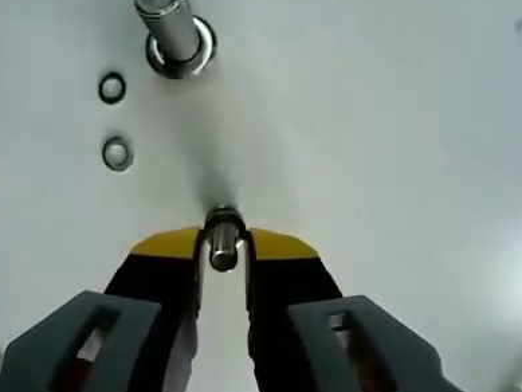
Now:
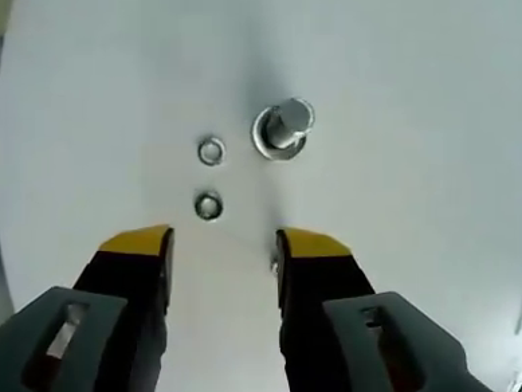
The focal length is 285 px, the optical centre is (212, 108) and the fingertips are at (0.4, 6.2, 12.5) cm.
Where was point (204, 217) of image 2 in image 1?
[113, 167]
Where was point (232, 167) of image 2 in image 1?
[137, 99]
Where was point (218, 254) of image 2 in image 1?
[137, 212]
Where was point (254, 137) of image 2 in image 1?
[153, 58]
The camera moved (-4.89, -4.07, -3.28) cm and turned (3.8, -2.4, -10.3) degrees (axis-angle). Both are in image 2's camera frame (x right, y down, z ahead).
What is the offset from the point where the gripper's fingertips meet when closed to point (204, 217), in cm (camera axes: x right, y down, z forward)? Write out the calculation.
Match in image 1: (113, 167)
Lens distortion: small
Without the rotation = (113, 167) rotated by (-3.8, 2.4, 10.3) degrees = (114, 168)
Disparity in x = 114 − 204 = -90 px
Pixels from centre = 114 − 212 = -98 px
Depth = (focal length × move right − pixels from centre × move ahead) ÷ disparity = (285 × (-4.89) − (-98) × (-3.28)) ÷ (-90) = (-1393.65 − 321.44) ÷ (-90) = -1715.09 ÷ (-90) = 19.1 cm
Right of the camera ≈ -0.6 cm
Down from the camera ≈ 7.7 cm
From the fingertips = (right, down, depth) − fingertips = (-0.6, 7.7, 19.1) − (0.4, 6.2, 12.5) = (-1.0, 1.5, 6.6) cm
Between the fingers? no
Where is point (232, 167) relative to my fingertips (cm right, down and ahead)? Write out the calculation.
Match in image 1: (137, 99)
Lens distortion: small
Without the rotation = (137, 99) rotated by (-3.8, 2.4, 10.3) degrees = (151, 106)
Disparity in x = 151 − 232 = -81 px
Pixels from centre = 151 − 212 = -61 px
Depth = (focal length × move right − pixels from centre × move ahead) ÷ disparity = (285 × (-4.89) − (-61) × (-3.28)) ÷ (-81) = (-1393.65 − 200.08) ÷ (-81) = -1593.73 ÷ (-81) = 19.7 cm
Right of the camera = (x − centre x) × depth ÷ focal length = (232 − 212) × 19.7 ÷ 285 = 1.4 cm
Down from the camera = (y − centre y) × depth ÷ focal length = (167 − 108) × 19.7 ÷ 285 = 4.1 cm
From the fingertips = (right, down, depth) − fingertips = (1.4, 4.1, 19.7) − (0.4, 6.2, 12.5) = (1.0, -2.1, 7.2) cm
Between the fingers? no
